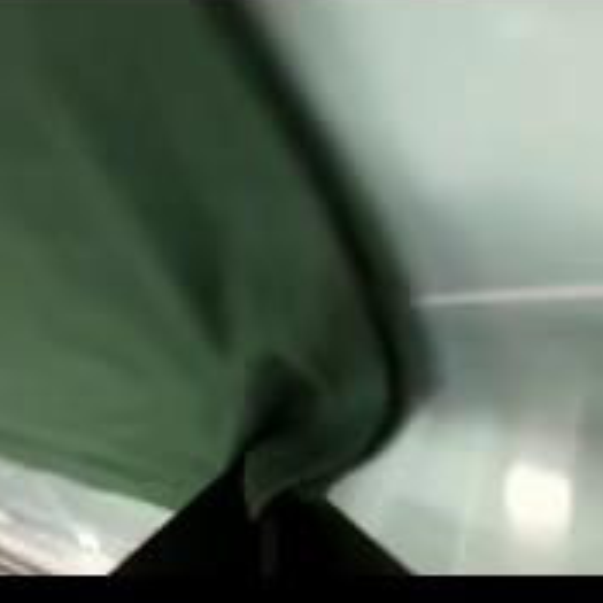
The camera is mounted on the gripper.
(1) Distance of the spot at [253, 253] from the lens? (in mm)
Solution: 154 mm.
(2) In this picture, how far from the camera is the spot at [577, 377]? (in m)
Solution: 0.134 m.
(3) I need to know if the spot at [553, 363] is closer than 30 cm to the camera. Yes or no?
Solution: Yes.
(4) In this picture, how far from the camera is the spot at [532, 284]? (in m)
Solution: 0.126 m.
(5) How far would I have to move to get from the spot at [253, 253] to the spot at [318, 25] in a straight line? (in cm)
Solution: 5.0 cm.
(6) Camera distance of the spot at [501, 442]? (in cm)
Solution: 15.6 cm.
